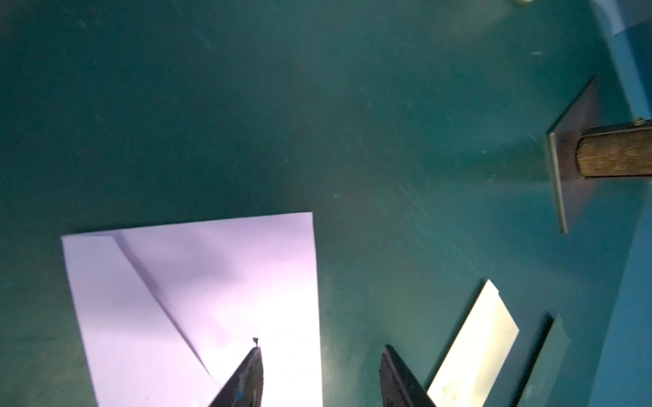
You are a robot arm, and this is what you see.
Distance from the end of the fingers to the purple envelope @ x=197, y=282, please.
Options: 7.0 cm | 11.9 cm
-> 7.0 cm
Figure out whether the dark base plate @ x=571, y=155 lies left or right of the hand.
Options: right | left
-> right
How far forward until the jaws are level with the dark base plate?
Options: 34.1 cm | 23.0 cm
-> 23.0 cm
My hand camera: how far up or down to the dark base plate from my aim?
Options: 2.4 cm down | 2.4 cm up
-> 2.4 cm up
